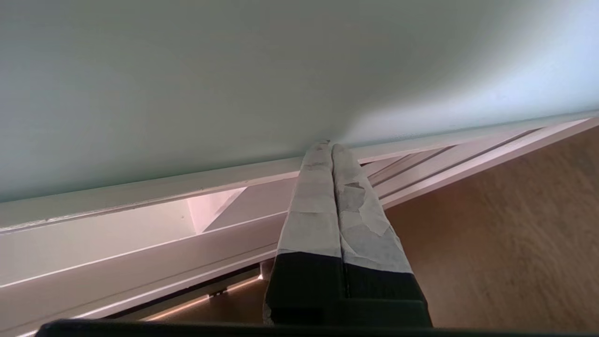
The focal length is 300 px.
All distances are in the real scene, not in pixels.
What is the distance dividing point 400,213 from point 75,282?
0.855 meters

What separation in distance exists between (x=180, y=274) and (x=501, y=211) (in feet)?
2.644

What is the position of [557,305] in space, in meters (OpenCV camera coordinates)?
(0.521, 0.277, 0.620)

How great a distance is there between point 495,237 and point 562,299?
15.8 cm

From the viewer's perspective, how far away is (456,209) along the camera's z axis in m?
0.765

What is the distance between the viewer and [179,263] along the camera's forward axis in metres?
0.811

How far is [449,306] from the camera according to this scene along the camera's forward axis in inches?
32.18

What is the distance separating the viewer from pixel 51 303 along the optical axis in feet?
2.145

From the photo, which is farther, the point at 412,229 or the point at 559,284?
the point at 412,229

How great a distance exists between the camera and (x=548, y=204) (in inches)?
23.97

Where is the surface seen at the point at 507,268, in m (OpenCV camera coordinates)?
(0.464, 0.223, 0.688)

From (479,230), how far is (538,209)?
134mm

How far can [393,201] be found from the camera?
0.842 meters

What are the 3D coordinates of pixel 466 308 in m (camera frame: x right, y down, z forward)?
(0.422, 0.358, 0.781)

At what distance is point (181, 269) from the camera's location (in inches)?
31.79

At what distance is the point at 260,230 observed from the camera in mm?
972

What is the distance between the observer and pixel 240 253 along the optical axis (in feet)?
2.965

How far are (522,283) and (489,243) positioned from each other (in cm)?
10.2

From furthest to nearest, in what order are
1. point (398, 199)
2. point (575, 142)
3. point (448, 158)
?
point (398, 199), point (448, 158), point (575, 142)

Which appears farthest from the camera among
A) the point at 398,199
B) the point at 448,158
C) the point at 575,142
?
the point at 398,199

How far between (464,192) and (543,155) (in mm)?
181

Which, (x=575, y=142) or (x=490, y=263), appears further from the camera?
(x=490, y=263)

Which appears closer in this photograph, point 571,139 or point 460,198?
point 571,139
